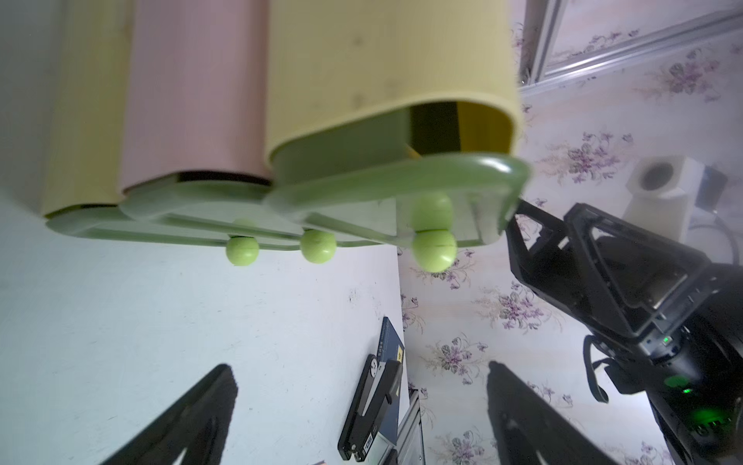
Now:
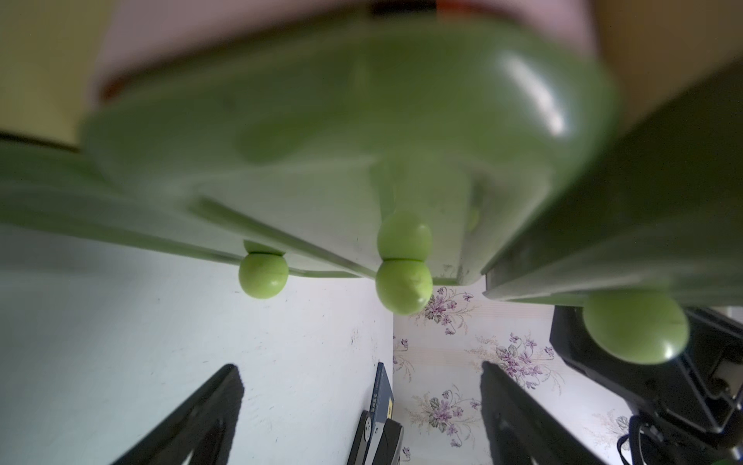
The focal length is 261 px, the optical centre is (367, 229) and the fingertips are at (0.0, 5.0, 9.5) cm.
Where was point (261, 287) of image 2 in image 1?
[239, 258]
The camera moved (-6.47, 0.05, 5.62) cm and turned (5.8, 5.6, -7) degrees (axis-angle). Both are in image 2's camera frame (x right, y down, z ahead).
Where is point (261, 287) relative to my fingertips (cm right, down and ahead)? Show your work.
Match in image 1: (239, 258)
Lens distortion: small
Corrected for the turn = (239, 258) rotated by (-5.8, -5.6, 7) degrees = (199, 269)
Parallax in x = 199 - 261 = -62 px
Pixels from centre = 199 - 367 = -168 px
Depth = (focal length * move right - pixels from centre * move ahead) / parallax = (261 * (-6.47) - (-168) * 5.62) / (-62) = (-1688.67 - (-944.16)) / (-62) = -744.51 / (-62) = 12.0 cm
Right of the camera: about -4.8 cm
Down from the camera: about 2.5 cm
From the fingertips = (right, down, depth) - fingertips = (-4.8, 2.5, 12.0) - (0.0, 5.0, 9.5) = (-4.8, -2.5, 2.5) cm
Between the fingers? no
